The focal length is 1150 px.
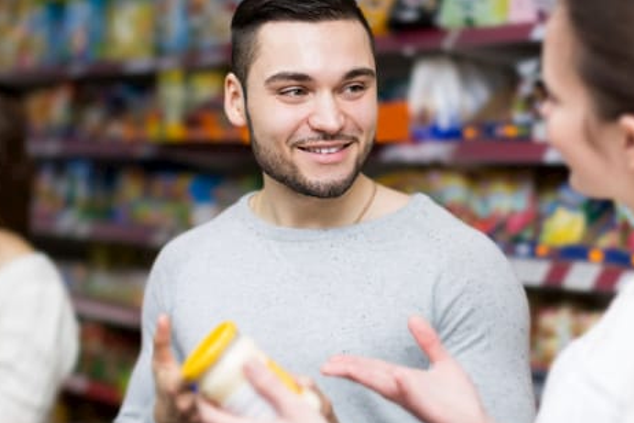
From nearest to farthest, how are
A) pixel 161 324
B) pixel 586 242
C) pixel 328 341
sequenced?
pixel 161 324, pixel 328 341, pixel 586 242

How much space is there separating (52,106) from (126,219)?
83 centimetres

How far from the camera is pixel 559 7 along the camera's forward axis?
4.39 ft

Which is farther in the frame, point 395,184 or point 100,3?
point 100,3

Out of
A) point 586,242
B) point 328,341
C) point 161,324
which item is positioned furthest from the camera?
point 586,242

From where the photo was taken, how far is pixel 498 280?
182cm

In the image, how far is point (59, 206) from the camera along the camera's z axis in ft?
18.2

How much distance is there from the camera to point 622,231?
130 inches

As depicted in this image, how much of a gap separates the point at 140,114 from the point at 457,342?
3.47m

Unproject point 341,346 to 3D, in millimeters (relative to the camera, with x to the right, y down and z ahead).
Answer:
(38, 213, 1807)

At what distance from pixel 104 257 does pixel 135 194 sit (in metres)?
0.44

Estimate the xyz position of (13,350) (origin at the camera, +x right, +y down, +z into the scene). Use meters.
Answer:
(-0.77, 0.35, 2.91)

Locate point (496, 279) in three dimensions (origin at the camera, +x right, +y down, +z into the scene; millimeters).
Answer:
(282, 107, 1817)

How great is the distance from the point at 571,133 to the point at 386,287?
1.95ft

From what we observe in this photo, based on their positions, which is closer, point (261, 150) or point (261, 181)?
point (261, 150)

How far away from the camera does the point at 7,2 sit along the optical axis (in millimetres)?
5925

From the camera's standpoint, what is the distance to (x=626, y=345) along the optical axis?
1.25m

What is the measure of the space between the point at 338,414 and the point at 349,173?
0.39 m

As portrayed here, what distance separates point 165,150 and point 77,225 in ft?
2.39

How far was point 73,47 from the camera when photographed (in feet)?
17.3

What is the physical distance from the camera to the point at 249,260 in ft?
6.40

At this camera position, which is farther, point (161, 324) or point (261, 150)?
point (261, 150)

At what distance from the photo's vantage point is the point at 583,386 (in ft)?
4.21
